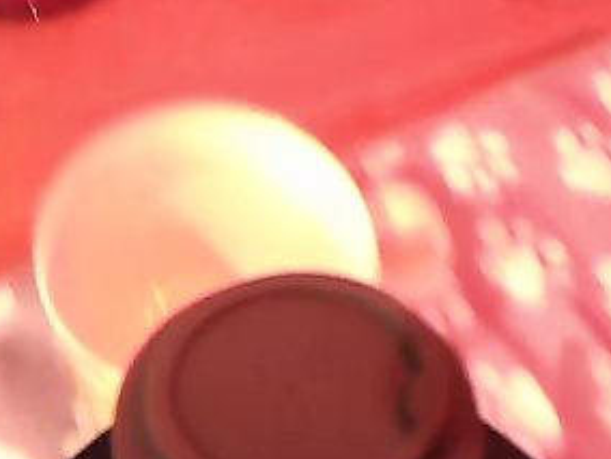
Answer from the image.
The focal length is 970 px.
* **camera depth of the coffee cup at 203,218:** 27.5cm
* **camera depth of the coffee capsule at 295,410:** 8.9cm
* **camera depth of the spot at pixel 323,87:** 36.5cm
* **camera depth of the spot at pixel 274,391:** 9.1cm
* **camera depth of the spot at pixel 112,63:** 36.4cm
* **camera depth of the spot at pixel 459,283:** 32.0cm
